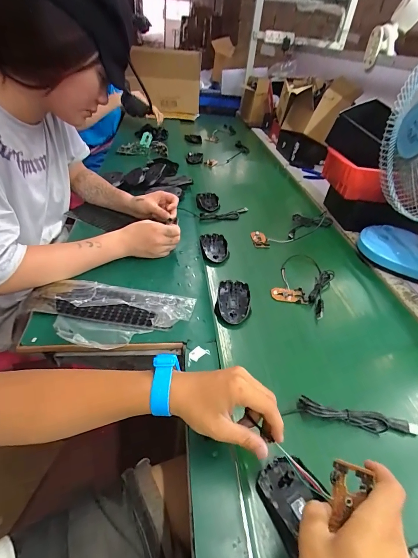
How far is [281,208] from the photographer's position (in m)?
1.436

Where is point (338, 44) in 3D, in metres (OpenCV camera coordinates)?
(0.860, -1.558, 2.029)

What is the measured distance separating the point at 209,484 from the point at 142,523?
13.8 cm

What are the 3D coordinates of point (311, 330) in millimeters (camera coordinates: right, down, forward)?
(231, 116, 690)

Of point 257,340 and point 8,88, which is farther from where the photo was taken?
point 257,340

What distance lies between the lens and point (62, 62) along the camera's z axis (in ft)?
1.810

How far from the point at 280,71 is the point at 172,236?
6.950 feet

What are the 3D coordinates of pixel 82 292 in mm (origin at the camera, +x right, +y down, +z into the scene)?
(-221, 24, 535)

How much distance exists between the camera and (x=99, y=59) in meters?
0.527

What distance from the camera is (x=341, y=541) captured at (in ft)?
0.744

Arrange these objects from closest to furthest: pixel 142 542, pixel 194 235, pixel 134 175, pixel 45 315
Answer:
pixel 142 542, pixel 45 315, pixel 194 235, pixel 134 175

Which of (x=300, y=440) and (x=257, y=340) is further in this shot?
(x=257, y=340)

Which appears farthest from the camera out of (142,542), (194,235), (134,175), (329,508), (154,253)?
(134,175)

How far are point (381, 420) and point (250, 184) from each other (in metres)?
1.135

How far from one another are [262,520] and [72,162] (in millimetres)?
845

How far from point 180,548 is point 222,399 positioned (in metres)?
0.258

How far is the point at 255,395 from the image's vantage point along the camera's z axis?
1.022 feet

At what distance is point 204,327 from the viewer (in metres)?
0.515

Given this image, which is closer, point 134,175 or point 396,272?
point 396,272

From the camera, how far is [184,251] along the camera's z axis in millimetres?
691

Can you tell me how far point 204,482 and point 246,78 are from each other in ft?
8.079

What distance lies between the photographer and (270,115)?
1.789 m

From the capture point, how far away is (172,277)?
0.616 m
